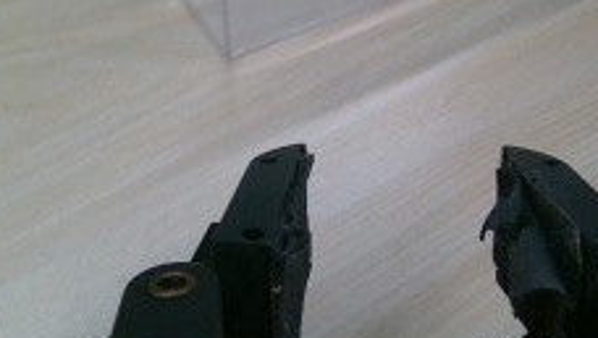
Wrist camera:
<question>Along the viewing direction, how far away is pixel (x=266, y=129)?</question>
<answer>17.1cm</answer>
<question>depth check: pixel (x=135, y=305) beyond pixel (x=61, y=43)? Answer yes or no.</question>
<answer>No</answer>
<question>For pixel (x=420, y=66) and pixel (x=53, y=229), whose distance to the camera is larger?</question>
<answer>Pixel (x=420, y=66)</answer>
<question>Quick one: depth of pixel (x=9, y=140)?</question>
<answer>16.5cm</answer>
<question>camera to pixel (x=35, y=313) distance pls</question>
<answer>13.9cm</answer>
